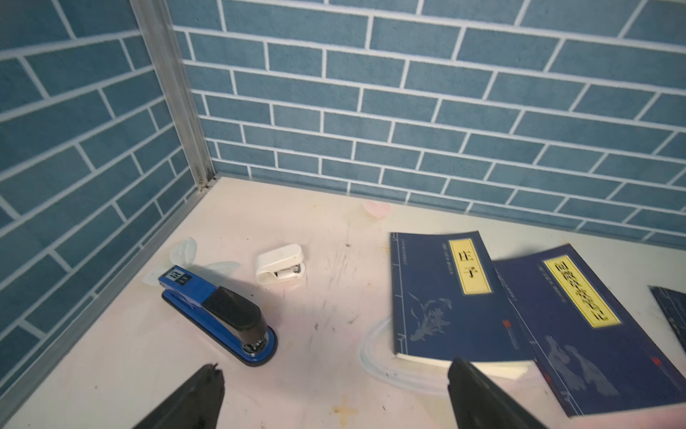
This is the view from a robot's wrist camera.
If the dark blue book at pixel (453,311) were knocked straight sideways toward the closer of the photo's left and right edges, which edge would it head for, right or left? right
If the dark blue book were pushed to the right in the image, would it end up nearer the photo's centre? no
